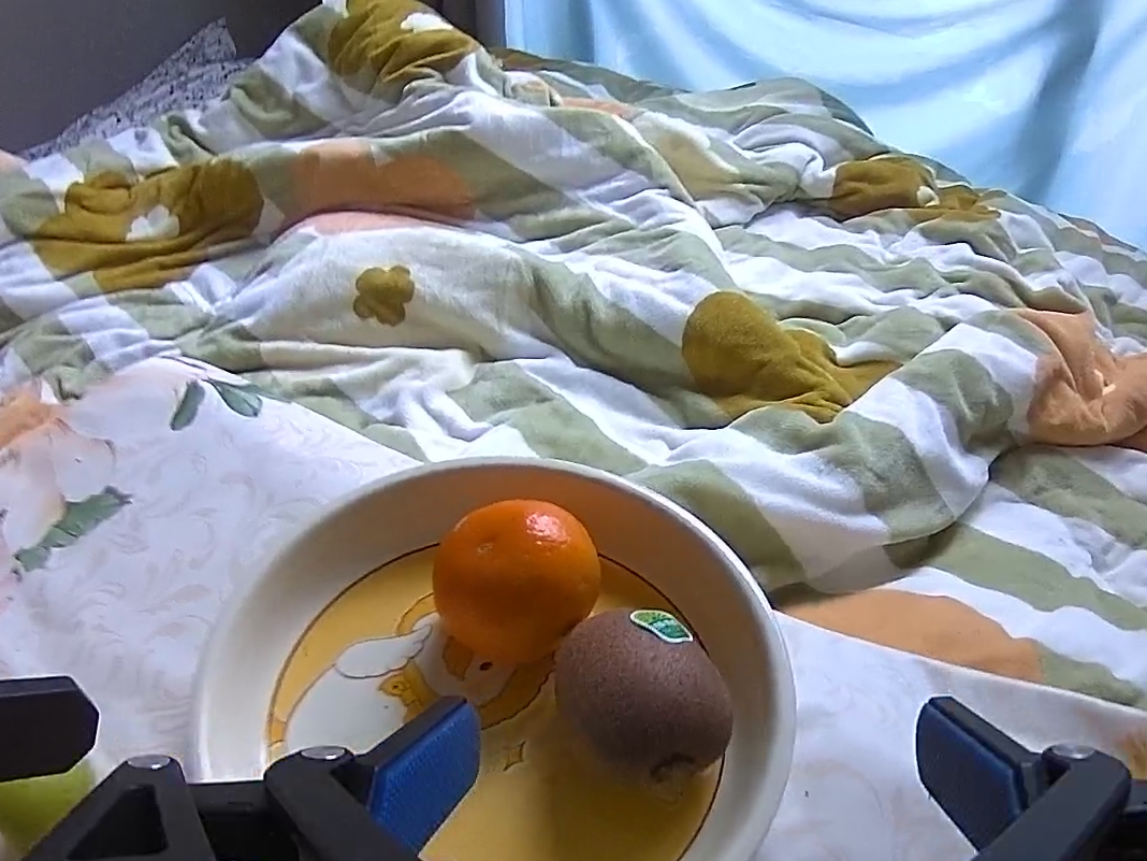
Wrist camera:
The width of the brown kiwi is 1.8 inches.
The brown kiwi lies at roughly 8.9 inches from the camera.
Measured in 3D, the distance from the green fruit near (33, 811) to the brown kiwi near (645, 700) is 8.1 inches.
